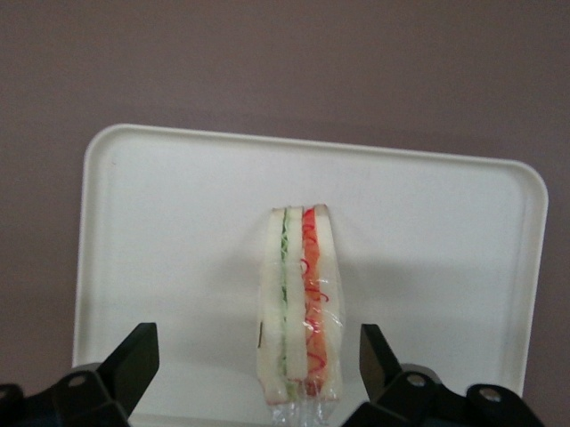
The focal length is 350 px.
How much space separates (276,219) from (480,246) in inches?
6.75

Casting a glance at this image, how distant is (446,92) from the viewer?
0.282 m

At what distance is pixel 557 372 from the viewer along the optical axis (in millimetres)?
293

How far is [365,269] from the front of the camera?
28.8 centimetres

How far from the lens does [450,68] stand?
11.08 inches

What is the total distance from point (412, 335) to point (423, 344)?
12 mm

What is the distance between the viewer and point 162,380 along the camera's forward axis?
0.967ft

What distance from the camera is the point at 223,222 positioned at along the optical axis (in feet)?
0.943

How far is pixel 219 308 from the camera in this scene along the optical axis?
0.292 m

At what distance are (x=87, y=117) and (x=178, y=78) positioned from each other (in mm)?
83

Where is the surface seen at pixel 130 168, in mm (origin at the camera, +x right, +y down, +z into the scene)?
(-130, -41, 285)

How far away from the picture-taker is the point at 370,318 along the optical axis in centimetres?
29.0

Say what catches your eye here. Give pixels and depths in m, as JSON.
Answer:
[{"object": "tray", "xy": [177, 232], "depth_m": 0.288}]

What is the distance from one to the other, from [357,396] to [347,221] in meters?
0.151

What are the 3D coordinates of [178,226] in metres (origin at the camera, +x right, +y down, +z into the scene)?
(-0.091, 0.007, 0.288)
